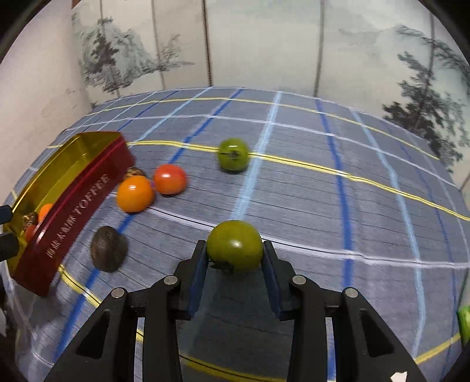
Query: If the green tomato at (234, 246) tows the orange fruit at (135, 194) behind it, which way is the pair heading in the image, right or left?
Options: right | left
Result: right
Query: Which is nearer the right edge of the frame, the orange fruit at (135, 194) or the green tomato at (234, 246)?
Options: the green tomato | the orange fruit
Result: the green tomato
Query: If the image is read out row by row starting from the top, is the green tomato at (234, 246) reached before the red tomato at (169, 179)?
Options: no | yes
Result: no
